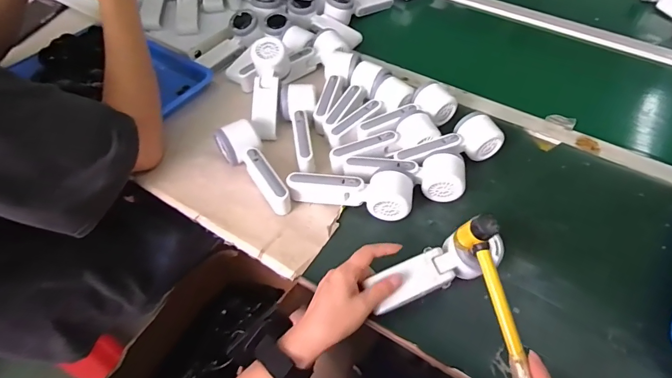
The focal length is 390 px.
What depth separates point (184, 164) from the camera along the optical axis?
61.8cm

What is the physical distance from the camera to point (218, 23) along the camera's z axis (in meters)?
0.824

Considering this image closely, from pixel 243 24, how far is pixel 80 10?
1.570ft

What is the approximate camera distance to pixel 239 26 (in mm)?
760

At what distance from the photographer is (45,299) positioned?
0.603m

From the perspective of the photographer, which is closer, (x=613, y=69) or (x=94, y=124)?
(x=94, y=124)

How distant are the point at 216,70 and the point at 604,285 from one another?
692 millimetres

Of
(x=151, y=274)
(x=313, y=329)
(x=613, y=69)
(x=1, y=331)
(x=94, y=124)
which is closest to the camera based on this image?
(x=313, y=329)

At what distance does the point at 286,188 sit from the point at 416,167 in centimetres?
18.0

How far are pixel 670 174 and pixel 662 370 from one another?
303 millimetres

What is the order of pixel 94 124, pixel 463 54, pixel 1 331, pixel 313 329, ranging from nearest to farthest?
pixel 313 329
pixel 94 124
pixel 1 331
pixel 463 54

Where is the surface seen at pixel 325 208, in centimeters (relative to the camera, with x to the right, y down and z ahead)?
(-1.5, 2.7, 54.8)

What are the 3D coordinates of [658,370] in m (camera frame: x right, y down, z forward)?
(0.352, 0.197, 0.411)

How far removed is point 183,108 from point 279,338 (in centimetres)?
43.5

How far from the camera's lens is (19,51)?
794 mm

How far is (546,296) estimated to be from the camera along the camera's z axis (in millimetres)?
472

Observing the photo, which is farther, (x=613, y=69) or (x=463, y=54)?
(x=463, y=54)

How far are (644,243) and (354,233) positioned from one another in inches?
14.53

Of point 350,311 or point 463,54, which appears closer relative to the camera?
point 350,311

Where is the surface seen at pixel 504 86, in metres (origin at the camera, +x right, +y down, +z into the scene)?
(0.396, -0.240, 0.906)

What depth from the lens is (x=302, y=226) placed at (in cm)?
53.4

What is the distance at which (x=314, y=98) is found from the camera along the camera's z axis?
0.634 metres

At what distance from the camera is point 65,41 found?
73.1 centimetres
